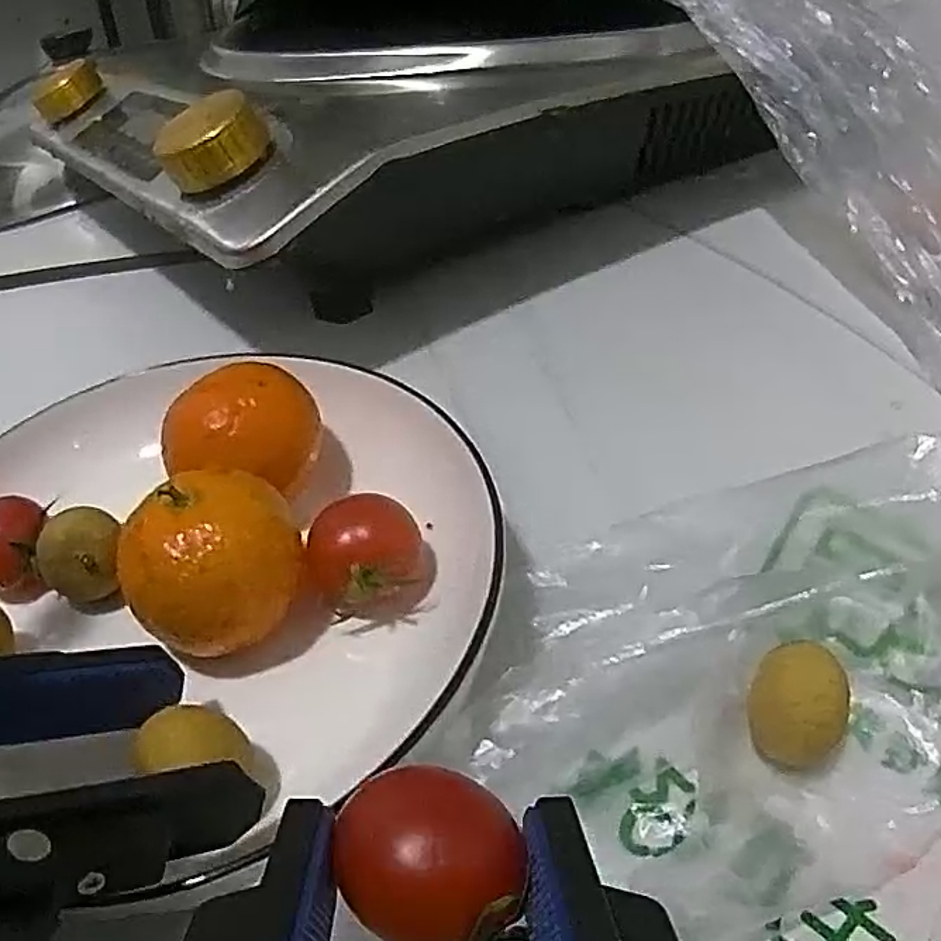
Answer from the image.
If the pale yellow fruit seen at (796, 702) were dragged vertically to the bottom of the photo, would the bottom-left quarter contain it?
No

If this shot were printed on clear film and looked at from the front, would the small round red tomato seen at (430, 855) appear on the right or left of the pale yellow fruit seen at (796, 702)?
Left

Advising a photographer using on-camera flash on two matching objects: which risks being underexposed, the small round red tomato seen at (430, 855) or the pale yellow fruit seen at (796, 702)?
The pale yellow fruit

